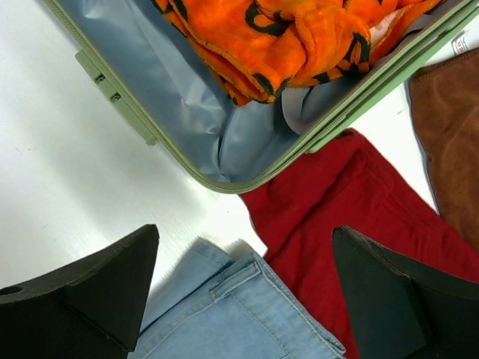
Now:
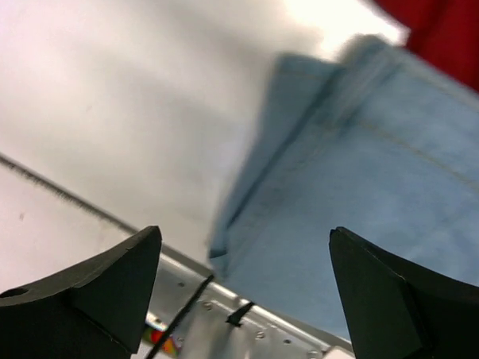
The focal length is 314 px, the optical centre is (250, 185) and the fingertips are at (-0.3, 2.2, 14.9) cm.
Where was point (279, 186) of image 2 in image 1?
[175, 323]
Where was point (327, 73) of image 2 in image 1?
[222, 261]
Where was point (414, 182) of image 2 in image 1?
[255, 338]
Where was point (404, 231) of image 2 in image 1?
out of view
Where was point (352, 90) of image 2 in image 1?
[234, 278]
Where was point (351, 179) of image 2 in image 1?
[221, 328]
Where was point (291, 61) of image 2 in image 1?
[206, 249]
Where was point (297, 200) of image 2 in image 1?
[183, 336]
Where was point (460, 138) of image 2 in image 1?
[282, 319]
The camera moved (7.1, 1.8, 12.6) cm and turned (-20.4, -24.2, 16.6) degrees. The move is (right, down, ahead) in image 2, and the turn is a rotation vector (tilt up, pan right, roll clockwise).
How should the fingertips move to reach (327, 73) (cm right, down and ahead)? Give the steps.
In image 1: (222, 261)
Lens distortion: small
Without the rotation = (222, 261) rotated by (20.4, 24.2, -16.6) degrees = (365, 133)
Shift in y = 133 − 73 = 60 px
Pixels from centre = 133 − 185 = -52 px
Depth = (focal length × move down − pixels from centre × move ahead) ÷ shift = (314 × 1.8 − (-52) × 12.6) ÷ 60 = (565.2 − (-655.2)) ÷ 60 = 1220.4 ÷ 60 = 20.3 cm
Right of the camera = (x − centre x) × depth ÷ focal length = (327 − 250) × 20.3 ÷ 314 = 5.0 cm
Down from the camera = (y − centre y) × depth ÷ focal length = (73 − 185) × 20.3 ÷ 314 = -7.2 cm
Offset = (right, down, depth) − fingertips = (5.0, -7.2, 20.3) − (-0.3, 2.2, 14.9) = (5.3, -9.4, 5.4) cm
Between the fingers? no
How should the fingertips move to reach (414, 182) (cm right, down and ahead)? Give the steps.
In image 1: (255, 338)
Lens distortion: small, but the parallax is too slight for a reliable depth
Depth ≈ 20.4 cm
Right of the camera = (x − centre x) × depth ÷ focal length = (414 − 250) × 20.4 ÷ 314 = 10.7 cm
Down from the camera = (y − centre y) × depth ÷ focal length = (182 − 185) × 20.4 ÷ 314 = -0.2 cm
Offset = (right, down, depth) − fingertips = (10.7, -0.2, 20.4) − (-0.3, 2.2, 14.9) = (11.0, -2.4, 5.5) cm
Between the fingers? no
